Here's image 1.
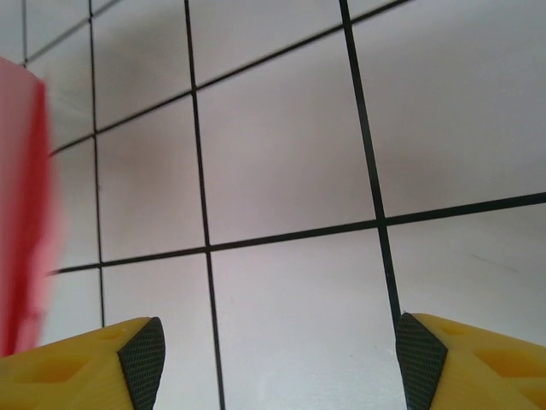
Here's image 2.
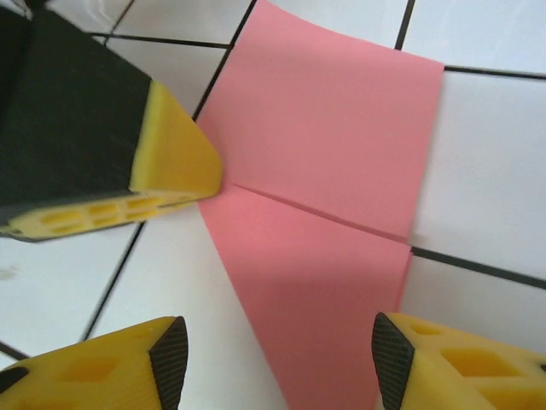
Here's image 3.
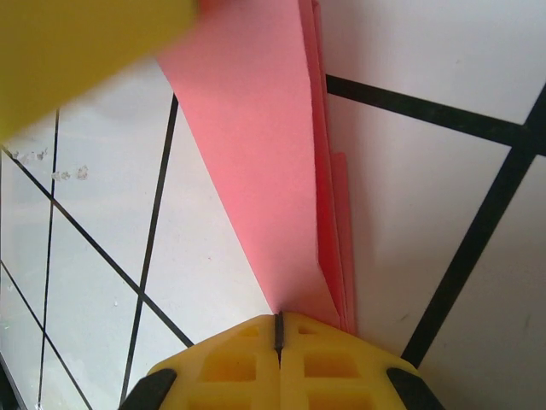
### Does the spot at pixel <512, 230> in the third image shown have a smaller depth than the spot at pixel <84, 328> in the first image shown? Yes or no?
Yes

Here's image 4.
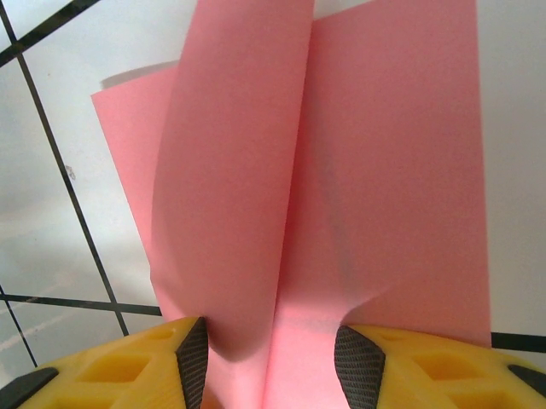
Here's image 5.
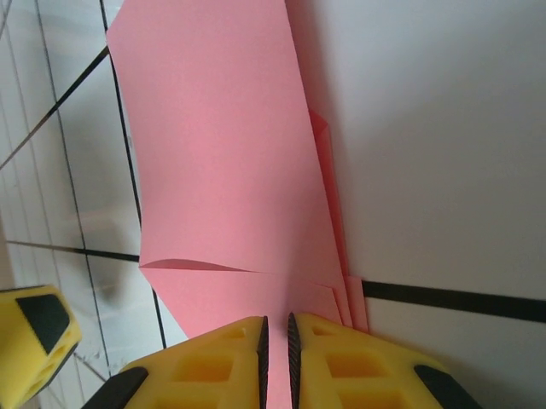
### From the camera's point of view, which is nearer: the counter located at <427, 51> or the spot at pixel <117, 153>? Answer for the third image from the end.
The counter located at <427, 51>

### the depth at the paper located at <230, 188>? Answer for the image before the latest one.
Approx. 80 mm

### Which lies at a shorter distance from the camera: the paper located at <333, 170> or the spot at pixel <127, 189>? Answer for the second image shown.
The spot at pixel <127, 189>

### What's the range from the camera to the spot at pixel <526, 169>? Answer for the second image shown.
Approx. 144 mm

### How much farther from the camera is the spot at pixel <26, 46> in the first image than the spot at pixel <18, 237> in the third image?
72 mm

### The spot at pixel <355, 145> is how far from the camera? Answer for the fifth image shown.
Approx. 75 mm

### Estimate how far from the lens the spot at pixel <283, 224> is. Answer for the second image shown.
Approx. 157 mm

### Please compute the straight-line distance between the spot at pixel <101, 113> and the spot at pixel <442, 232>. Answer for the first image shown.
Approx. 247 mm

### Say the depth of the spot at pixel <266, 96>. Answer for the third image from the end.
Approx. 91 mm

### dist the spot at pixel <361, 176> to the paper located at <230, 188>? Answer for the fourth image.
Approx. 31 mm

